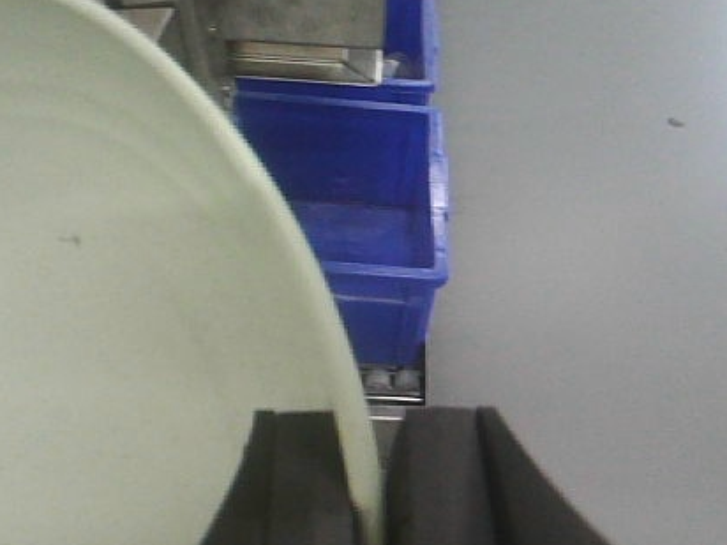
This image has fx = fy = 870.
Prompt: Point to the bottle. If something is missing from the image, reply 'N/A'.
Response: N/A

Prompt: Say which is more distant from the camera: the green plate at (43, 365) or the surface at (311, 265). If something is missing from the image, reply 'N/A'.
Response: The green plate at (43, 365), by depth.

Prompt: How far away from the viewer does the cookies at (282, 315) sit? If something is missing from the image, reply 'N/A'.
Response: N/A

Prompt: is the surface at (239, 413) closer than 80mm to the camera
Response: nope

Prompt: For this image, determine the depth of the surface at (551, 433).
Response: The depth is 1262mm.

